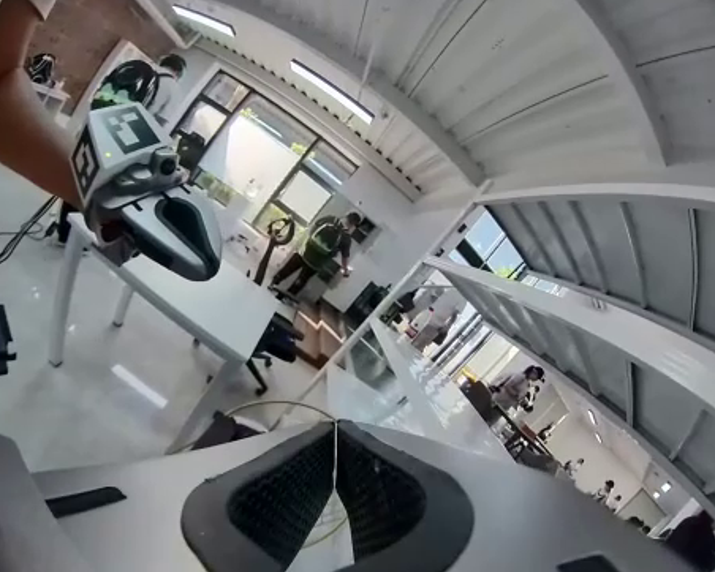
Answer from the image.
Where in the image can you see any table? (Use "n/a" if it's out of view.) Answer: <206, 302>
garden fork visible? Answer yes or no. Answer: no
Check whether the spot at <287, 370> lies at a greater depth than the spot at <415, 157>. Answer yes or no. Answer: no
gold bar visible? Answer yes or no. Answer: no
